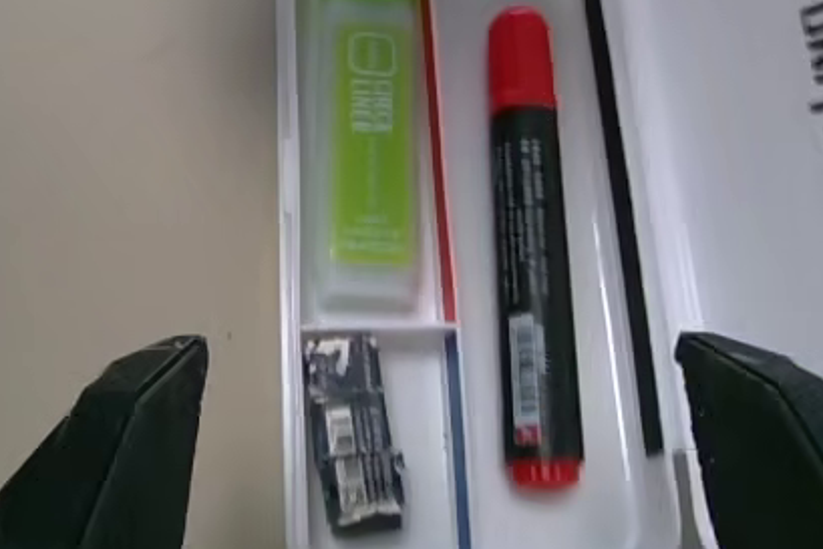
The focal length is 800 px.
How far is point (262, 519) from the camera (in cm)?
17.9
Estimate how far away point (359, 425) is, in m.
0.175
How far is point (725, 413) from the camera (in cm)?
10.4
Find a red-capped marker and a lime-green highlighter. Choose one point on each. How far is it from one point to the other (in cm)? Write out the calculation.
Red-capped marker: at (534, 268), depth ≈ 18.8 cm
Lime-green highlighter: at (363, 157), depth ≈ 19.2 cm
Offset across the image ≈ 4.9 cm
Depth offset = 19.2 - 18.8 = 0.4 cm
Total distance = √(offset across the image² + depth offset²) = √(4.9² + 0.4²) = 4.9 cm
